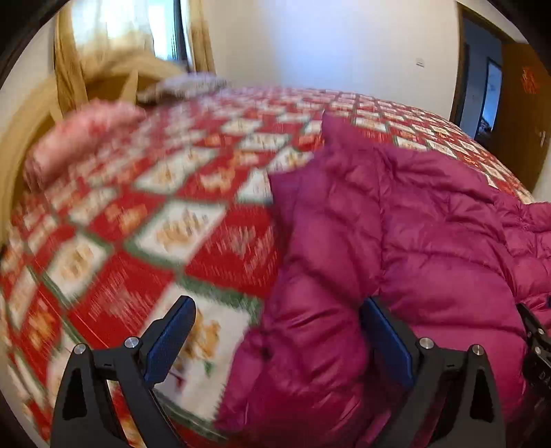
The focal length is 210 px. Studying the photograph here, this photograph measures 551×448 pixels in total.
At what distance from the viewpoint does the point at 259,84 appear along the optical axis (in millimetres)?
1801

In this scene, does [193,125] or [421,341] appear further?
[193,125]

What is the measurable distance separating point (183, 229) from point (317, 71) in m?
2.17

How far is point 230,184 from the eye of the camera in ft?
0.82

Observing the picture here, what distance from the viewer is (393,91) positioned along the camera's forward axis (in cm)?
147.2

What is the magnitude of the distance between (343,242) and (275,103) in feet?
2.29

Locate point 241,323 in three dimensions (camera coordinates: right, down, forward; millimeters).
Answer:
(-23, 54, 125)

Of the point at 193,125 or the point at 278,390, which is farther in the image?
the point at 193,125

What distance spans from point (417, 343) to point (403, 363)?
11 millimetres

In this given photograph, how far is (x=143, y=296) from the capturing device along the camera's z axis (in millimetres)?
138

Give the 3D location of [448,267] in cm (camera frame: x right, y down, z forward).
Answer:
(10.8, 1.9, 10.1)

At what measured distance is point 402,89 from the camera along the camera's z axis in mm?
1429

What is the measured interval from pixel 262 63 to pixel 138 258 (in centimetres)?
230.5

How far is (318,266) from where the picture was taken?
99 mm

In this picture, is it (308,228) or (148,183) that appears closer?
(308,228)

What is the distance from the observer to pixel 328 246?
10.7 centimetres

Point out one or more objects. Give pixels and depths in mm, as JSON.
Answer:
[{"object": "magenta puffer jacket", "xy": [396, 241], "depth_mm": 124}]

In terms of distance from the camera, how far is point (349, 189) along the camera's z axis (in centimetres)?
14.0
